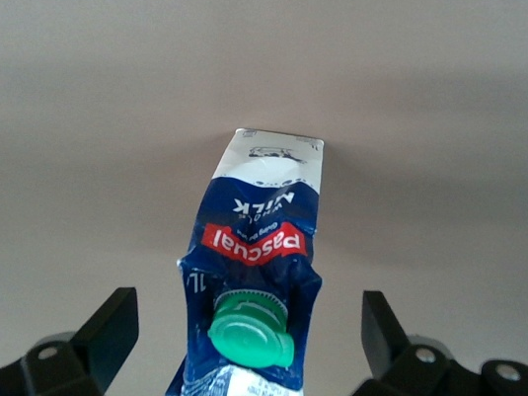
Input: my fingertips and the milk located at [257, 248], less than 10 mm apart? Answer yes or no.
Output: No.
